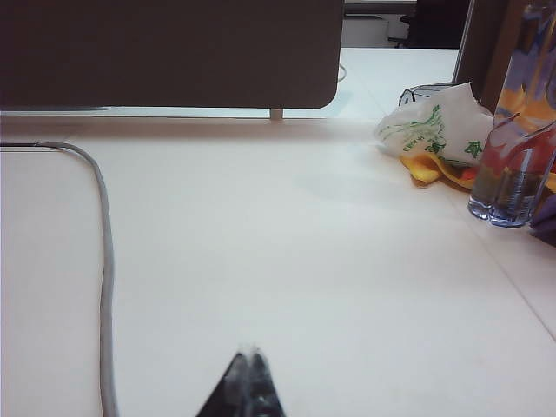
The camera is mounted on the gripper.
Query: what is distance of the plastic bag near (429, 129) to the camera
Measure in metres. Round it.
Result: 0.50 metres
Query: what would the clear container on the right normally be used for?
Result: holding liquid
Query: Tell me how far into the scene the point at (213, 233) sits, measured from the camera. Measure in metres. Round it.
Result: 0.40 metres
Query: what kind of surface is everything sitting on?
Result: a smooth white tabletop
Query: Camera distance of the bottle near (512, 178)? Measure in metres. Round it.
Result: 0.39 metres
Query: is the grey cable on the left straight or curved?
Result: curved, it bends near the top
